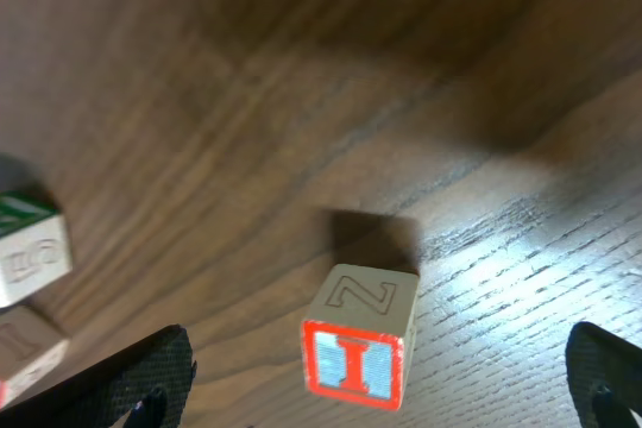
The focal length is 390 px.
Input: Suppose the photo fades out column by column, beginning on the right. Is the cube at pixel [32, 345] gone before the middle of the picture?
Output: no
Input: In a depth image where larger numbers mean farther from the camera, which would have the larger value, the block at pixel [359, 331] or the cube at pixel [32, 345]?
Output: the cube
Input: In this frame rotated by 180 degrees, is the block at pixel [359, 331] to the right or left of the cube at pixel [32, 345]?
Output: left
